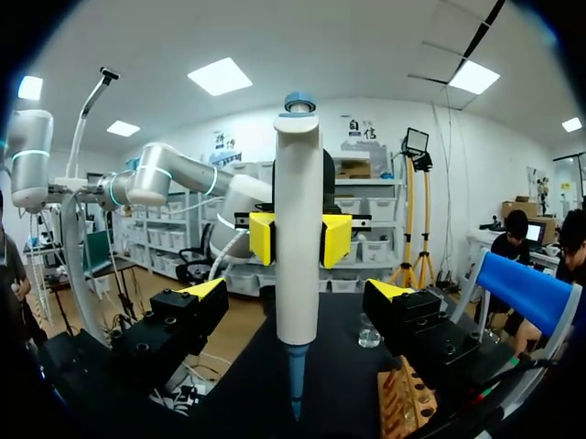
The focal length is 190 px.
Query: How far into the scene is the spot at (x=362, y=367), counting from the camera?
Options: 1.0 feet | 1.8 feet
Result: 1.0 feet
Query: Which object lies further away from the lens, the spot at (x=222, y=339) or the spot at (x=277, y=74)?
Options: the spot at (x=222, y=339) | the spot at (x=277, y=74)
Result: the spot at (x=277, y=74)
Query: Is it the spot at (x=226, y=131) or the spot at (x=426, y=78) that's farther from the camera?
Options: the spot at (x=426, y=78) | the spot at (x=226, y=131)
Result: the spot at (x=226, y=131)
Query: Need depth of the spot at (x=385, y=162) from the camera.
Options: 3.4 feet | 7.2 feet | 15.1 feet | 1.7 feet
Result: 7.2 feet
